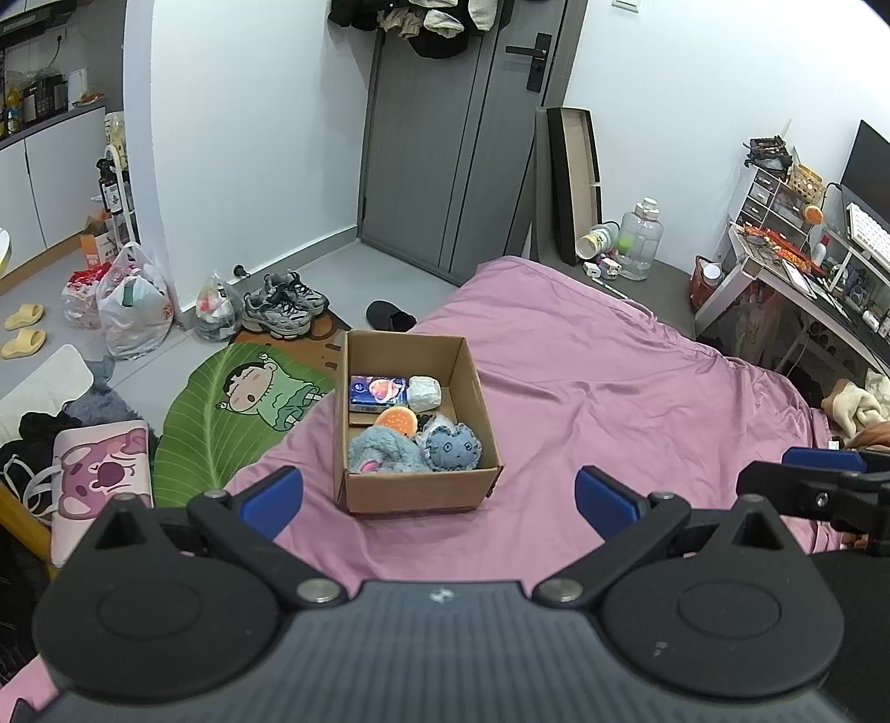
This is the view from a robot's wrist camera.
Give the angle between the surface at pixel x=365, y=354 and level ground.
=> 87 degrees.
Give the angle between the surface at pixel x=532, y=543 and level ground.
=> 0 degrees.
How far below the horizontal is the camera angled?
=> 43 degrees.
